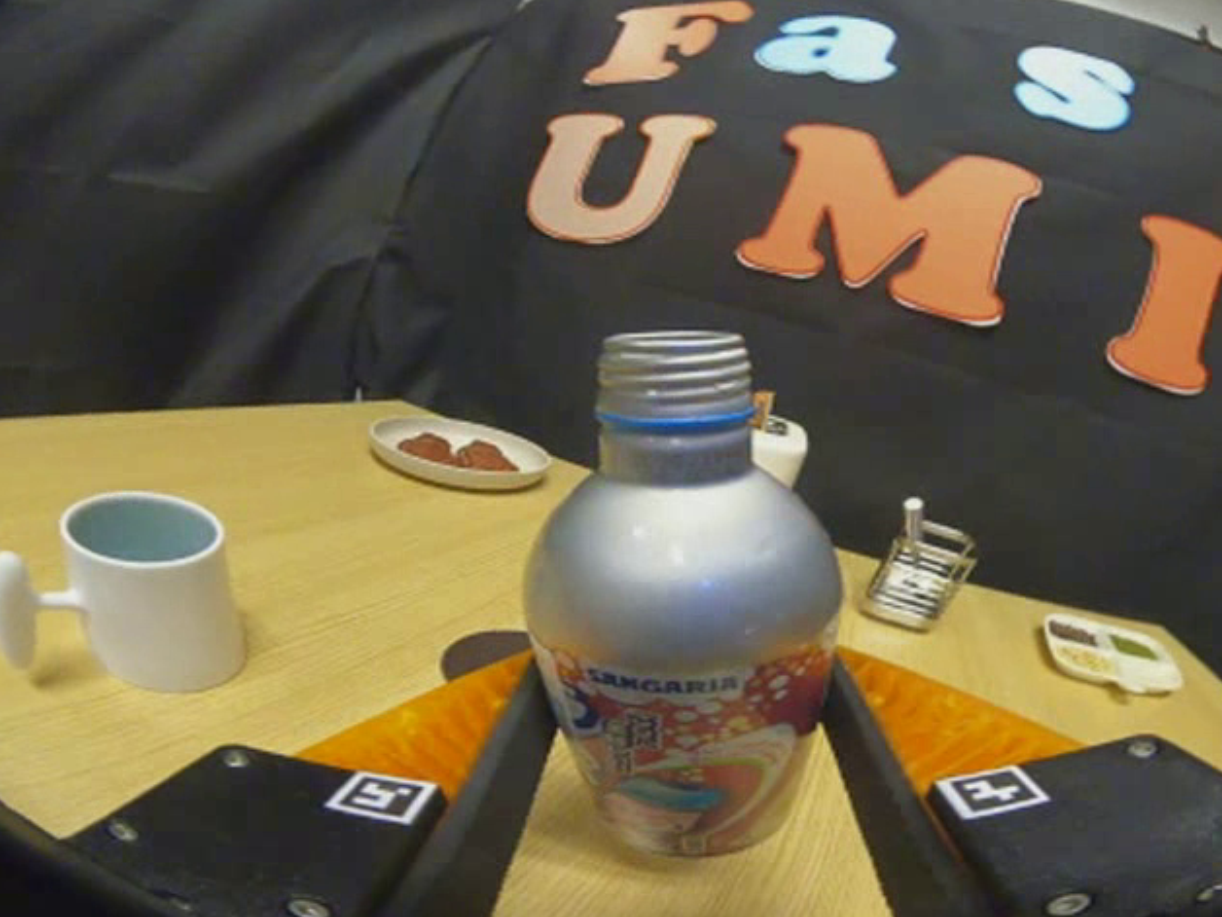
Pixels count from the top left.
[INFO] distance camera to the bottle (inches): 4
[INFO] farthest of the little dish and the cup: little dish
